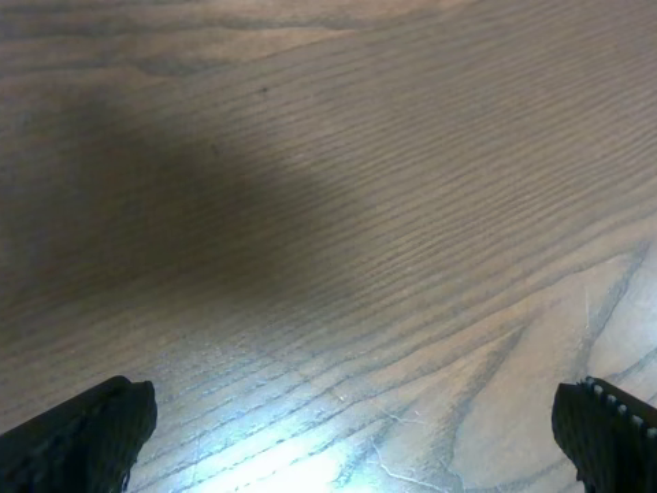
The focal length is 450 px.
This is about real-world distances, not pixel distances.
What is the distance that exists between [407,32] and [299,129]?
0.291 feet

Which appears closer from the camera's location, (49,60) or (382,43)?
(49,60)

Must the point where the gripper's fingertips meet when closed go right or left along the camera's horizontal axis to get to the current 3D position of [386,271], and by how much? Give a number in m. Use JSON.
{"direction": "right", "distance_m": 0.023}

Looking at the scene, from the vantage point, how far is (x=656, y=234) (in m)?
0.27

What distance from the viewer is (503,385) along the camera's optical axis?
0.22 m

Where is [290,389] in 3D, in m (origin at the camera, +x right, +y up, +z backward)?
(-0.016, -0.062, -0.194)

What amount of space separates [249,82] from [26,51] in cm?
8.9

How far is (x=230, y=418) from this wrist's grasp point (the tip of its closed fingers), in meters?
0.11

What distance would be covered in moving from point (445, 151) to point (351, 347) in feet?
0.38

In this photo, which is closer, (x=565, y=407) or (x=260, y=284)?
(x=565, y=407)

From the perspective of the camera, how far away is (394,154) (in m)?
0.23

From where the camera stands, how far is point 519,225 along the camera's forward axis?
9.51 inches

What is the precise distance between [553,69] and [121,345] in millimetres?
283

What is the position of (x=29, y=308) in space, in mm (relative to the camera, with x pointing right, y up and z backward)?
(-112, -23, -174)

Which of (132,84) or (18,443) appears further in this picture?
(132,84)

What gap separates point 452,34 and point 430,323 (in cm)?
16.5

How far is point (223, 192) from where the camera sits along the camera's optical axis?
20.1 centimetres

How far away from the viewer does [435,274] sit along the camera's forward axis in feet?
0.73

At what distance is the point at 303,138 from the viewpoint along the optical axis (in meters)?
0.21

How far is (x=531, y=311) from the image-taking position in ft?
0.77

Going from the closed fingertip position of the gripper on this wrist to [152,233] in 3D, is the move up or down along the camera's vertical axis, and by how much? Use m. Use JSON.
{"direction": "up", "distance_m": 0.039}

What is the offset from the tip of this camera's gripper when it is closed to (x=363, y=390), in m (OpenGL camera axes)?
(0.011, -0.032, -0.108)

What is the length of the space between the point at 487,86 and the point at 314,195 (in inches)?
4.99

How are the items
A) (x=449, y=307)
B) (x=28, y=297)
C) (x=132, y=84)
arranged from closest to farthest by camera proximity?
(x=28, y=297)
(x=132, y=84)
(x=449, y=307)

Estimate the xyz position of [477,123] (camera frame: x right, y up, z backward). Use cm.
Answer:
(8.4, 6.9, -24.5)

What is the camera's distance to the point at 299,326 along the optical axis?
0.20 m

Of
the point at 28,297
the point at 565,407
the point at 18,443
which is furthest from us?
the point at 28,297
